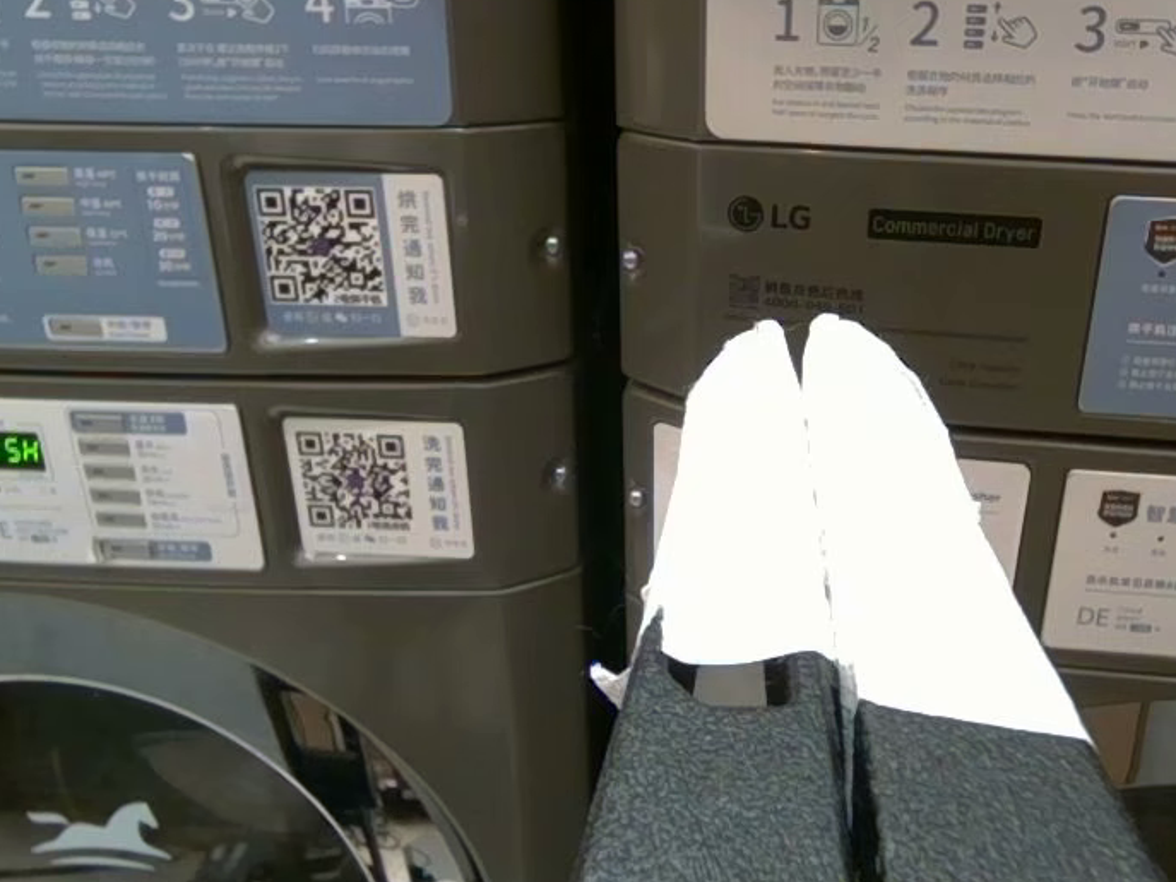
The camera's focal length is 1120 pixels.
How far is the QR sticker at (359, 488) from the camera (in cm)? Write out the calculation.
Physical size ≈ 9.6 cm
Opposite edges: (295, 488), (466, 488)
Apparent size = 466 − 295 = 171 px
Distance from the camera = focal length × physical size ÷ apparent size = 1120 × 9.6 ÷ 171 = 62.9 cm
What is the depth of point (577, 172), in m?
0.580
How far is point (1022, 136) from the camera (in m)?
0.481
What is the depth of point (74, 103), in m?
0.534
